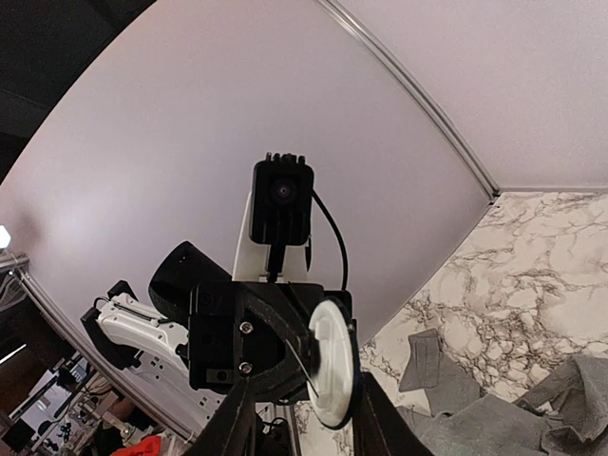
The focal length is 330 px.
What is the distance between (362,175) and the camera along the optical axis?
2.385ft

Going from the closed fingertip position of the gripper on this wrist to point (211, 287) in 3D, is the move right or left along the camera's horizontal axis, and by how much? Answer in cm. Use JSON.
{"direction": "left", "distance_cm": 4.9}

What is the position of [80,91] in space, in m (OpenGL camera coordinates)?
(-0.533, 0.331, -0.641)

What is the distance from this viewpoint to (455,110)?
67.3 cm

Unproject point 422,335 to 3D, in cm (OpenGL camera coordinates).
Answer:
(22.2, -19.4, -52.6)

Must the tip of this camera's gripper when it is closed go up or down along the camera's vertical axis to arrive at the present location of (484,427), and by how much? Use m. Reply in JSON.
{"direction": "down", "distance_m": 0.092}

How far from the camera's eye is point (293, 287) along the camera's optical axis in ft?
0.571

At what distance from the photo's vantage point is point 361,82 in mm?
715

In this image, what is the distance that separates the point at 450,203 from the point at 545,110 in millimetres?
358

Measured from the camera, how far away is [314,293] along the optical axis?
17.2 centimetres

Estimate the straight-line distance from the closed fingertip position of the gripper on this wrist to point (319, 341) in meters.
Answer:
0.018

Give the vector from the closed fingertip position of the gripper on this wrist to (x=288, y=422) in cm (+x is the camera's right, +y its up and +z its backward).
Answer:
(-1.8, -36.6, -51.9)

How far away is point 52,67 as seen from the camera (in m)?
2.073

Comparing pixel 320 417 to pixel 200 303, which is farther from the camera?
pixel 200 303

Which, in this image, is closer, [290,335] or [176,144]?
[290,335]

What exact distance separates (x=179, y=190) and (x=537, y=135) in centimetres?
74.9

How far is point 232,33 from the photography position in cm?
67.4

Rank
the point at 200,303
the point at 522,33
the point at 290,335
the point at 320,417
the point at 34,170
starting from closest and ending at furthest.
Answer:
the point at 320,417, the point at 290,335, the point at 200,303, the point at 522,33, the point at 34,170

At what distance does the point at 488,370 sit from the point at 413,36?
640mm

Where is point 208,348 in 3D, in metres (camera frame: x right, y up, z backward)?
(-0.051, -0.071, -0.177)

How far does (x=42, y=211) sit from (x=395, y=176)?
0.876 meters

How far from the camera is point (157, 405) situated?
2.286 ft

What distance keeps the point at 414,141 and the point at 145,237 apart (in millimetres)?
666

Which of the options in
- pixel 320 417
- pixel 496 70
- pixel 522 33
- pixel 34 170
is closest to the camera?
pixel 320 417

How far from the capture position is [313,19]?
693 millimetres

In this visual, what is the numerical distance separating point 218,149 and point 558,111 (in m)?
0.674

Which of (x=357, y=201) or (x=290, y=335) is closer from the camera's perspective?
(x=290, y=335)
